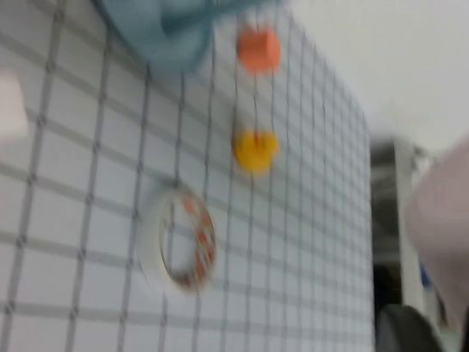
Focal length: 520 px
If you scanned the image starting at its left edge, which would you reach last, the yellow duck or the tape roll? the yellow duck
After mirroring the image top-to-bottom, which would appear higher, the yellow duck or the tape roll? the tape roll
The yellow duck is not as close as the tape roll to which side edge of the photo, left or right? left
